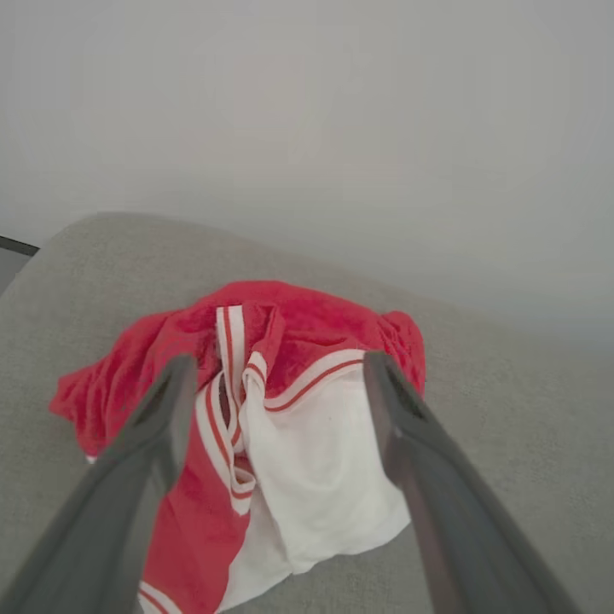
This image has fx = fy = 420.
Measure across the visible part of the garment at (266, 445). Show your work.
True size ≈ 15.9 cm
Edge pixels: (205, 298), (314, 562)
Apparent size = √((314 − 205)² + (562 − 298)²) = 286 px
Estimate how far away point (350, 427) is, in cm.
22.0
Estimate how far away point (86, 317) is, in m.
0.32
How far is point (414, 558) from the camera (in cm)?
25.5
